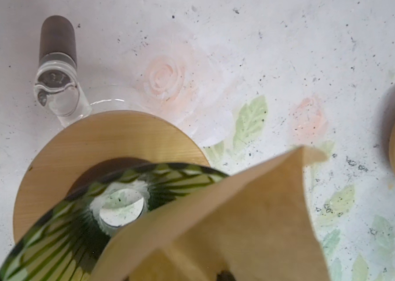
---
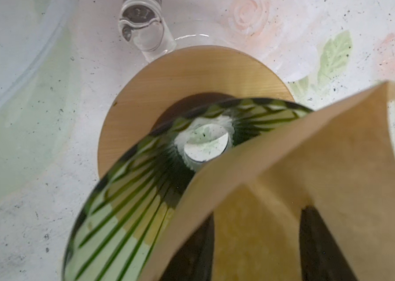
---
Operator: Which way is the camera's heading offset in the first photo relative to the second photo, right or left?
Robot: right
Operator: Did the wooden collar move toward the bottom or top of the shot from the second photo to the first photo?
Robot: bottom
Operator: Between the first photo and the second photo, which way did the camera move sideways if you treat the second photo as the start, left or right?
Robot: right
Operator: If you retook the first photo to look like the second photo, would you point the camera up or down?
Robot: down
